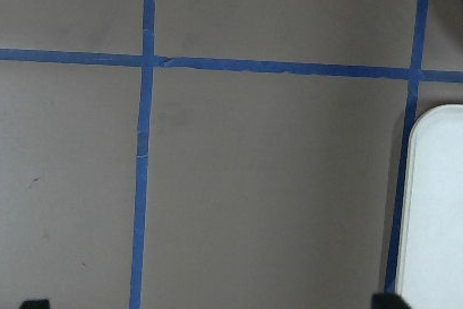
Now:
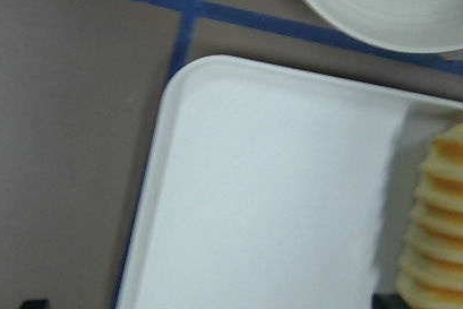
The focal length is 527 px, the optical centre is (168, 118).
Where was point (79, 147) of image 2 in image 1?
[347, 186]
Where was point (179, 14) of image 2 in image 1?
[407, 82]
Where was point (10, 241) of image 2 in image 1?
[303, 264]
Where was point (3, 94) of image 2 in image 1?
[291, 158]
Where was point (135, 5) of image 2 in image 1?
[377, 80]
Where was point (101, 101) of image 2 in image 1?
[359, 151]
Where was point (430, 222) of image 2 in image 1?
out of view
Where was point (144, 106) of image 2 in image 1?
[390, 149]
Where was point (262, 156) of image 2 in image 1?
out of view
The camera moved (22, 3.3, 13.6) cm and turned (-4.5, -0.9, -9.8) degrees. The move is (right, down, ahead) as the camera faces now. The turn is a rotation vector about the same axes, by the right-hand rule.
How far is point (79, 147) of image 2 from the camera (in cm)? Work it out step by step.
Same point in image 1: (347, 186)
Lens distortion: small
With the camera's turn undone = (347, 186) rotated by (4.5, 0.9, 9.8) degrees = (344, 175)
Shift in x = 344 - 79 = 265 px
Pixels from centre = 344 - 168 = 176 px
Depth = (focal length · move right - pixels from centre · move ahead) / shift = (527 · 22 - 176 · 13.6) / 265 = (11594 - 2393.6) / 265 = 9200.4 / 265 = 34.7 cm
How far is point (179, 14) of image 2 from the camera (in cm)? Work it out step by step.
Same point in image 1: (407, 82)
Lens distortion: small
With the camera's turn undone = (407, 82) rotated by (4.5, 0.9, 9.8) degrees = (425, 83)
Shift in x = 425 - 179 = 246 px
Pixels from centre = 425 - 168 = 257 px
Depth = (focal length · move right - pixels from centre · move ahead) / shift = (527 · 22 - 257 · 13.6) / 246 = (11594 - 3495.2) / 246 = 8098.8 / 246 = 32.9 cm
